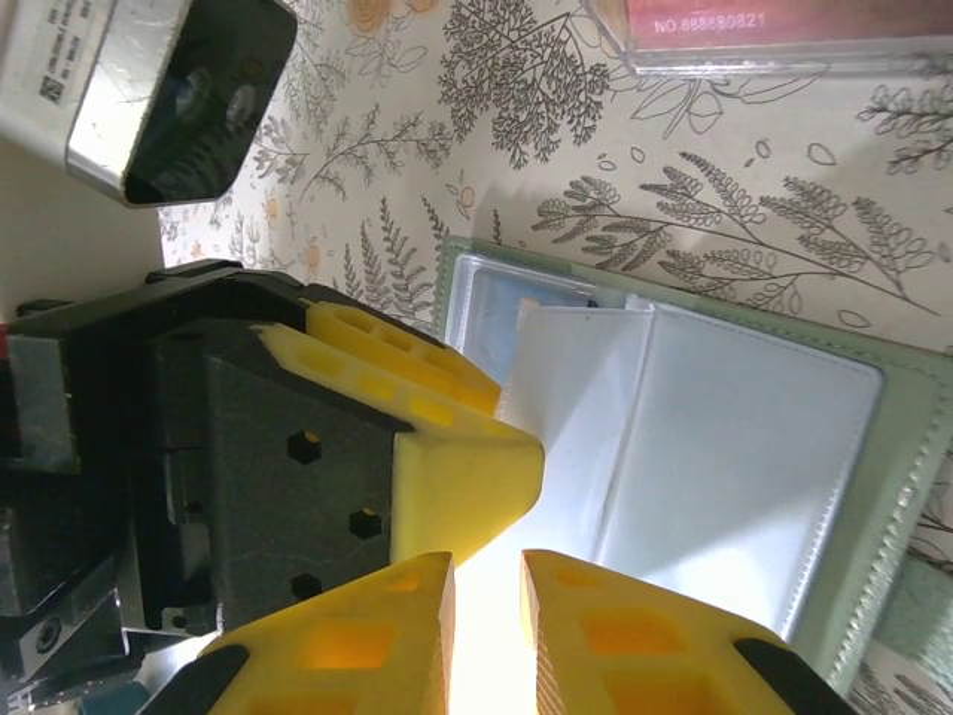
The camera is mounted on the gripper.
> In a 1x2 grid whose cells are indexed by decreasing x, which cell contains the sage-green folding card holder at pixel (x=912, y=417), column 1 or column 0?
Column 0
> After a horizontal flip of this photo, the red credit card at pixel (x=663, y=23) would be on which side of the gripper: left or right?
Left
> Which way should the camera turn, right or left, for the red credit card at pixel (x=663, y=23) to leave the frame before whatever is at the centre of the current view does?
Left
